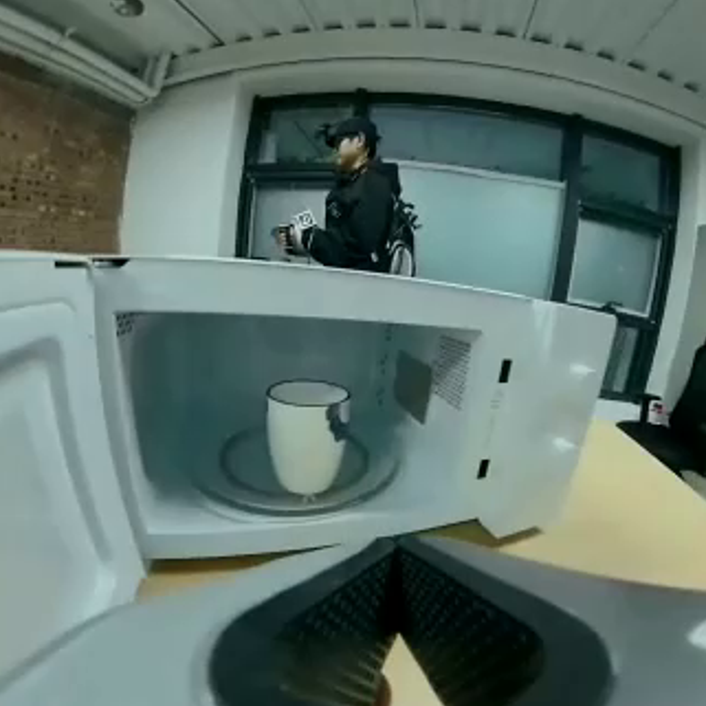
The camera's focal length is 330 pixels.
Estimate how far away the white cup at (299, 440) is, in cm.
29.7
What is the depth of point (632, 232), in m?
2.233
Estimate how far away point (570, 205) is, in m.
2.253
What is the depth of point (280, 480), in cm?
30.4
